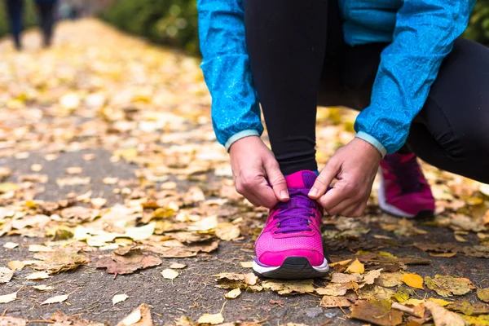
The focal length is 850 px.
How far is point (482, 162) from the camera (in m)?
1.145
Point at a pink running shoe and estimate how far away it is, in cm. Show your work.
Location: (292, 235)
Opposite edges: (284, 278), (306, 170)
Size in pixels = √((306 - 284)² + (278 - 170)²) = 110 px
Actual size ≈ 14.6 cm
Distance = focal length × actual size / size in pixels = 850 × 14.6 / 110 = 112.8 cm
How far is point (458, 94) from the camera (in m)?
1.153
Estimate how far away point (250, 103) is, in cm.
117.5
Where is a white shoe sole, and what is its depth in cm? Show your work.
Location: (292, 269)
Opposite edges: (253, 270), (328, 268)
Size in pixels = √((328 - 253)² + (270 - 268)²) = 75 px
Actual size ≈ 9.8 cm
Distance = focal length × actual size / size in pixels = 850 × 9.8 / 75 = 111.1 cm
